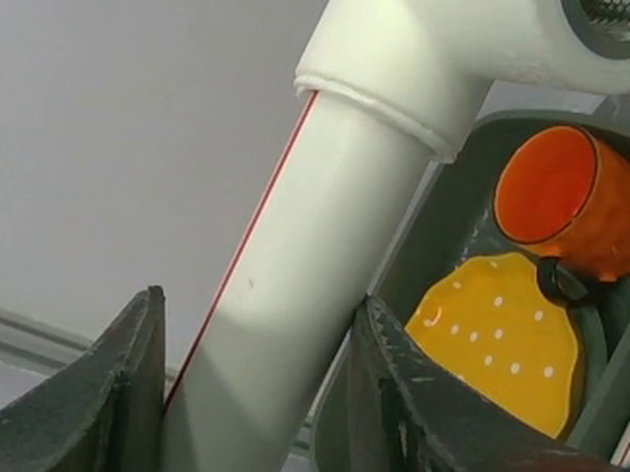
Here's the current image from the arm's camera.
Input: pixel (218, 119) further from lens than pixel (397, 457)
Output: Yes
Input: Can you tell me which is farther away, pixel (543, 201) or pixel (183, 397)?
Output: pixel (543, 201)
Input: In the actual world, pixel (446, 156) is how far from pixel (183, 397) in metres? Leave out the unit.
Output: 0.063
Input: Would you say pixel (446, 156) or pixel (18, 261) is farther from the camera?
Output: pixel (18, 261)
